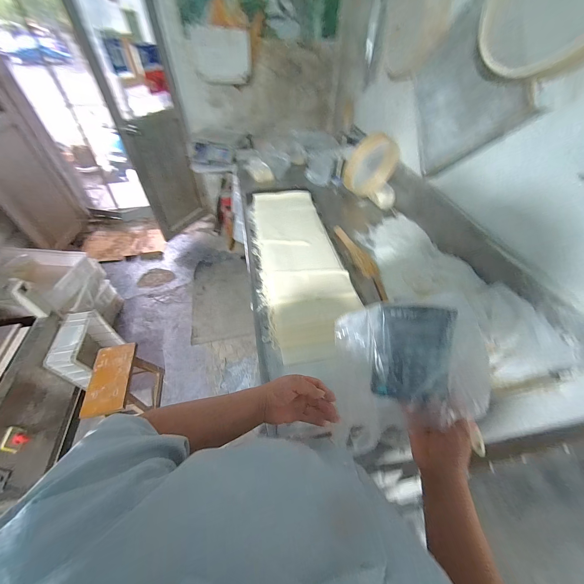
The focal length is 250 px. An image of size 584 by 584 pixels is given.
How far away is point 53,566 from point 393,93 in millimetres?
1560

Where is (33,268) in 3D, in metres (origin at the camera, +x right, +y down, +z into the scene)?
(-1.391, -0.127, 1.350)

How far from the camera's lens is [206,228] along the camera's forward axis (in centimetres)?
222.9

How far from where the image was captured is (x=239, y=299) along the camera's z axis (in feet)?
5.513

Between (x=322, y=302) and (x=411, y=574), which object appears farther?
(x=322, y=302)

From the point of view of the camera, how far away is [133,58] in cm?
138.4

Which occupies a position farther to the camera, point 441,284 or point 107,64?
point 107,64

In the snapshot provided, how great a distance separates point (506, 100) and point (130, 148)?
182.8cm

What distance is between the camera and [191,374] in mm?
1399

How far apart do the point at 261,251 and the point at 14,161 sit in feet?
5.918

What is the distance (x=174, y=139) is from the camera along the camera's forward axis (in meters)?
1.729

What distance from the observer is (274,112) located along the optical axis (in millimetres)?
1715

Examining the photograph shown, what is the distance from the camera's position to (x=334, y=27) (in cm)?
147.7

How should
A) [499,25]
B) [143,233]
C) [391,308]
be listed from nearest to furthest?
[391,308], [499,25], [143,233]

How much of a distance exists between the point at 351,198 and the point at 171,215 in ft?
4.442

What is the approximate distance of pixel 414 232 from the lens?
3.566 ft

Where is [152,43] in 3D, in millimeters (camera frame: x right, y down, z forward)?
(-796, -1418, 1430)

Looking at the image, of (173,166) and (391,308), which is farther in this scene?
(173,166)

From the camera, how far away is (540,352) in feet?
1.998

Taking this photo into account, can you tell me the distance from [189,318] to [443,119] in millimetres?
1605

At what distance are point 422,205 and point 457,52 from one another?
1.546 ft

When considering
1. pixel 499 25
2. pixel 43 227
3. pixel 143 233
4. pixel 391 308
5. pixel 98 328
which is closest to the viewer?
pixel 391 308

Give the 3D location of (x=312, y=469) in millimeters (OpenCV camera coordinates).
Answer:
(23, 194, 274)
